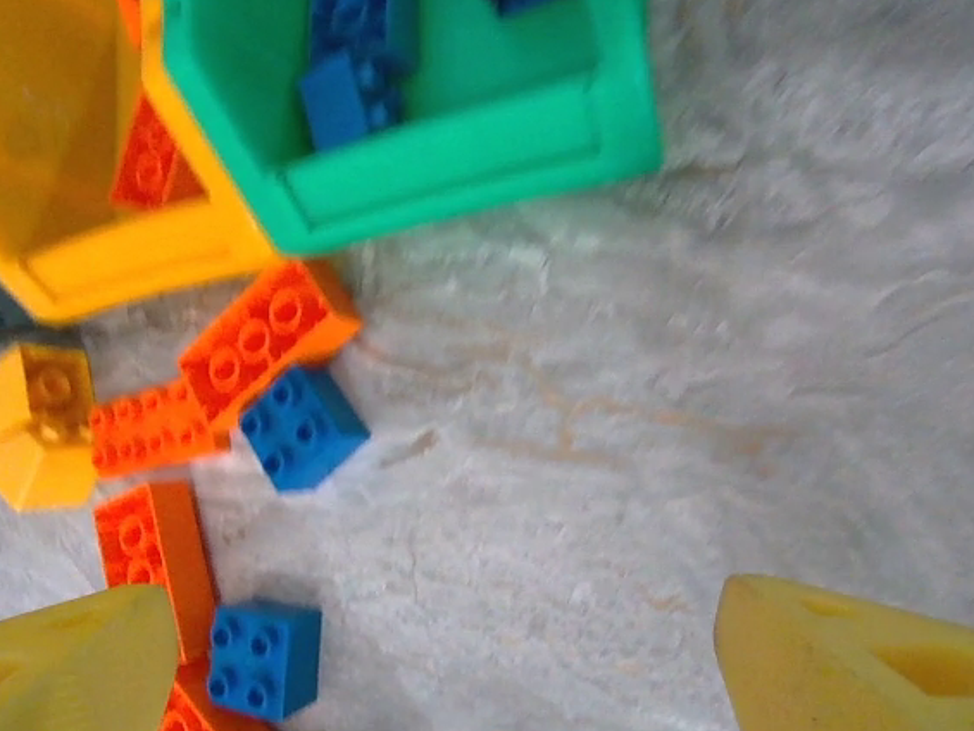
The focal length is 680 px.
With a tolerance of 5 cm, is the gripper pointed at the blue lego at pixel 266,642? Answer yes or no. No.
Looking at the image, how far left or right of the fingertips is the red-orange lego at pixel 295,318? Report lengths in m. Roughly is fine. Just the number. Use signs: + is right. -0.05
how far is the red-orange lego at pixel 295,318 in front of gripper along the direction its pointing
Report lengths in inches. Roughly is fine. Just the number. 5
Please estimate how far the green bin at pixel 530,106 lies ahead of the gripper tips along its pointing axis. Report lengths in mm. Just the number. 114
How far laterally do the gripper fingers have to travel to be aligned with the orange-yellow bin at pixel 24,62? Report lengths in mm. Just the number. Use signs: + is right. -166
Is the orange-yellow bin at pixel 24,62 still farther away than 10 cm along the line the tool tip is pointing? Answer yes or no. Yes.
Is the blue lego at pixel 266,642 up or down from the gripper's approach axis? down
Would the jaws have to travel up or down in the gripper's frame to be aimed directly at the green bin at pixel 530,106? up
